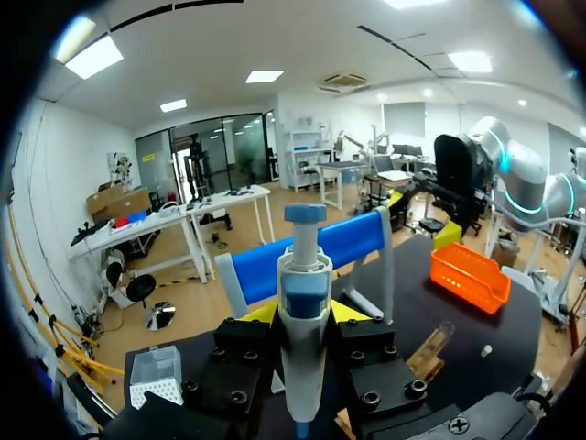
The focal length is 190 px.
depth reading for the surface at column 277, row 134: 4.56 m
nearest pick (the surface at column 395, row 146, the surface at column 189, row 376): the surface at column 189, row 376
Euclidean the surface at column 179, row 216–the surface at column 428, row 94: 5.44 m
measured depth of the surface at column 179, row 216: 1.39 m
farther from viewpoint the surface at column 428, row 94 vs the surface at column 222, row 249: the surface at column 428, row 94
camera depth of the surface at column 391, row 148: 2.90 m
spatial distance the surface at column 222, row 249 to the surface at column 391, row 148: 3.10 m
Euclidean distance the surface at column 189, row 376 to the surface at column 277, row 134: 5.11 m
